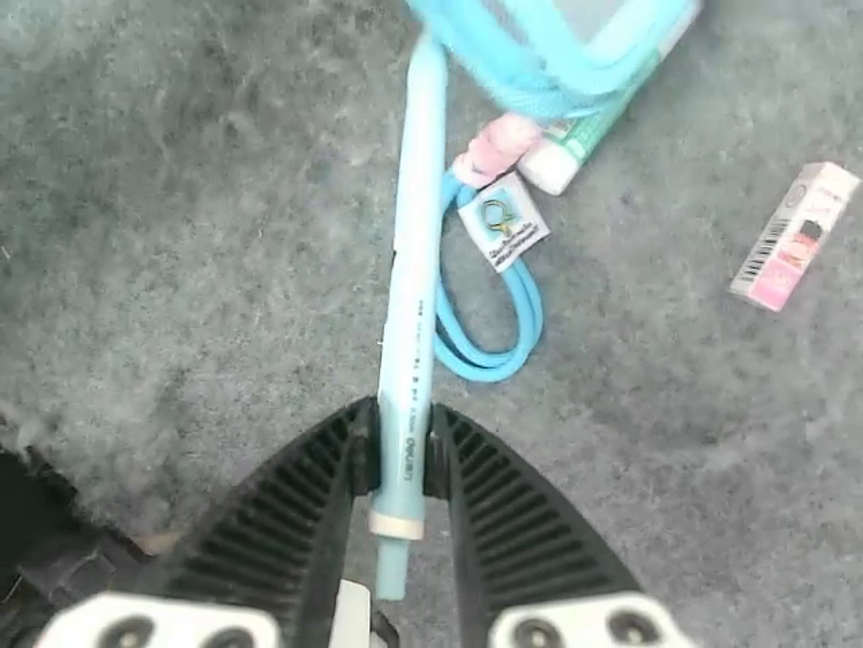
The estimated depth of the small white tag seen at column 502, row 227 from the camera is 23.1 centimeters.
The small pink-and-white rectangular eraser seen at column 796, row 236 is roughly 2.1 centimeters across.
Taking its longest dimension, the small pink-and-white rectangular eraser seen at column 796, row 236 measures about 5.9 centimeters.
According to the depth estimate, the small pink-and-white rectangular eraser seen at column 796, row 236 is 23.7 centimeters from the camera.
